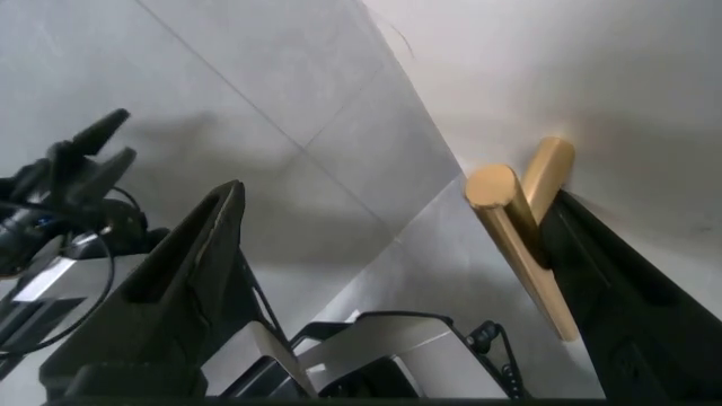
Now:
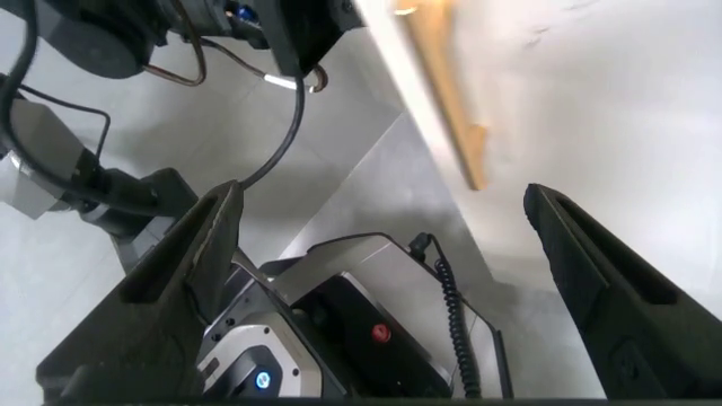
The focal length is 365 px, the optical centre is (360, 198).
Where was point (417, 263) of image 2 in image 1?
[480, 360]
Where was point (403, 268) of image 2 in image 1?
[461, 364]
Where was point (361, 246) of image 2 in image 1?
[417, 328]
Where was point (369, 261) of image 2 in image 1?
[424, 347]
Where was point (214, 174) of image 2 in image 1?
[273, 220]
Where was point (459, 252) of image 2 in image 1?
[533, 341]
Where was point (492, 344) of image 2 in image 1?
out of view
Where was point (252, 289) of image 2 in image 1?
[283, 386]
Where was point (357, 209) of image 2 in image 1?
[419, 265]
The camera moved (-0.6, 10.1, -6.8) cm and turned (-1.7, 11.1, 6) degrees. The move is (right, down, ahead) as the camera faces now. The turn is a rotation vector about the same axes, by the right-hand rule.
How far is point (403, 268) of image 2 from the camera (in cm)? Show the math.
Same point in image 1: (461, 364)
Lens distortion: small
Corrected for the turn = (461, 364) rotated by (1.7, -11.1, -6) degrees = (402, 338)
Parallax in y = 338 - 268 = 70 px
Pixels from centre = 338 - 198 = 140 px
Depth = (focal length * move down - pixels from centre * move ahead) / parallax = (365 * 10.1 - 140 * (-6.8)) / 70 = (3686.5 - (-952)) / 70 = 4638.5 / 70 = 66.3 cm
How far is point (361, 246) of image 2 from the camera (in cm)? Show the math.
Same point in image 1: (417, 328)
Lens distortion: small
Corrected for the turn = (417, 328) rotated by (1.7, -11.1, -6) degrees = (358, 311)
Parallax in y = 311 - 246 = 65 px
Pixels from centre = 311 - 198 = 113 px
Depth = (focal length * move down - pixels from centre * move ahead) / parallax = (365 * 10.1 - 113 * (-6.8)) / 65 = (3686.5 - (-768.4)) / 65 = 4454.9 / 65 = 68.5 cm
